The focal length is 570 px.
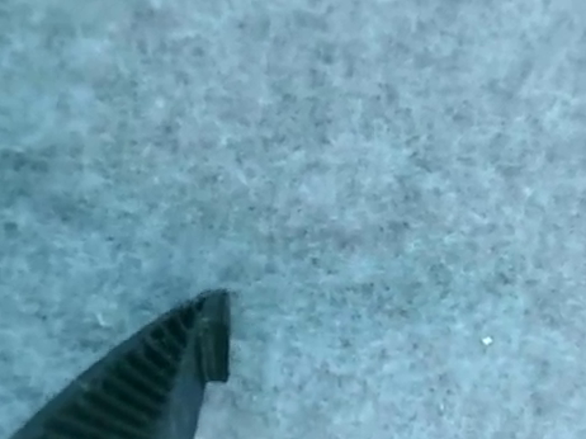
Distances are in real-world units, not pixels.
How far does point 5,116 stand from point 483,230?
3.93 inches

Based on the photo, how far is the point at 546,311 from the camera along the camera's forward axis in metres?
0.132

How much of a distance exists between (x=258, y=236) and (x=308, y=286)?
0.015 meters

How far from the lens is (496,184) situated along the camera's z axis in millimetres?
126

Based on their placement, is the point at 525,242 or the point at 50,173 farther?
the point at 525,242

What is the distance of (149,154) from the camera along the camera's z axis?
11.0cm

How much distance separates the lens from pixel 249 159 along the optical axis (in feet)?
0.375

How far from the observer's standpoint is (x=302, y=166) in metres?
0.117

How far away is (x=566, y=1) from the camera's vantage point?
0.410 ft

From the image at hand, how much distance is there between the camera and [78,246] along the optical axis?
10.9 cm

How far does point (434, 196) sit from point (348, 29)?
3.9 cm

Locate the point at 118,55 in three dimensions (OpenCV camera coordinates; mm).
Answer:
(-33, -31, 107)

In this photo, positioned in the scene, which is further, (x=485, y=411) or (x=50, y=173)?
(x=485, y=411)

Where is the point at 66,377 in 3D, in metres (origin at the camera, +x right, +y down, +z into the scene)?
(-0.044, 0.031, 0.111)

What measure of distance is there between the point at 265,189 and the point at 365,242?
2.4cm

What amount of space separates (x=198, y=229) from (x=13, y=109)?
1.62 inches

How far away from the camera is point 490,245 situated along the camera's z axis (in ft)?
0.418

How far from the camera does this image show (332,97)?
0.382ft

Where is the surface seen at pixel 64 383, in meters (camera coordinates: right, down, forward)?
(-0.045, 0.032, 0.111)

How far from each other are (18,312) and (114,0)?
0.204 ft
